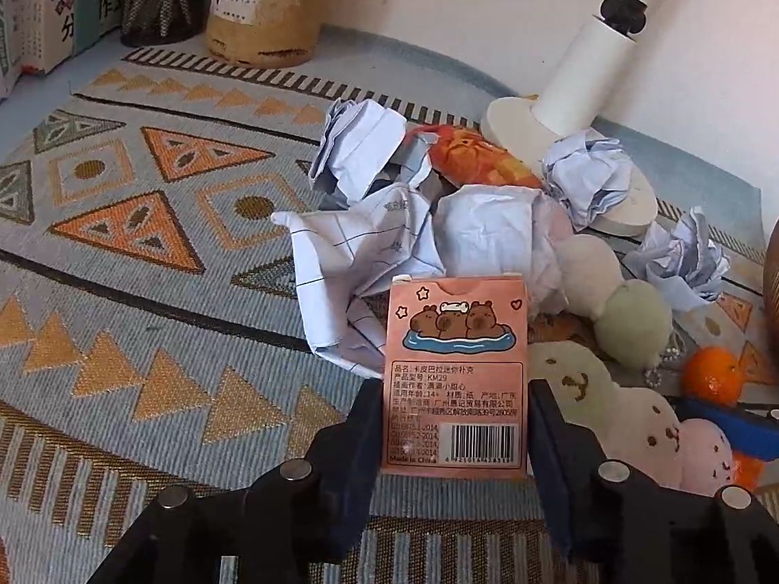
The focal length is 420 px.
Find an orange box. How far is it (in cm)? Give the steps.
Pixel: (458, 333)
Edge pixels: (454, 476), (455, 278)
Size in pixels = sqrt((455 - 454)^2 + (476 - 278)^2) = 198 px
Actual size: about 5.5 cm
Distance = focal length * actual size / size in pixels = 420 * 5.5 / 198 = 11.7 cm
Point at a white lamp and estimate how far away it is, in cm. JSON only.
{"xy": [523, 127], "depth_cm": 30.2}
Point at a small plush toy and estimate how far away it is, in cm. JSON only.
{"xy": [633, 318], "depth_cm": 18.6}
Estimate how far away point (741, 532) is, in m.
0.05
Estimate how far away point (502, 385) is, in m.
0.11
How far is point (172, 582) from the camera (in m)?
0.04
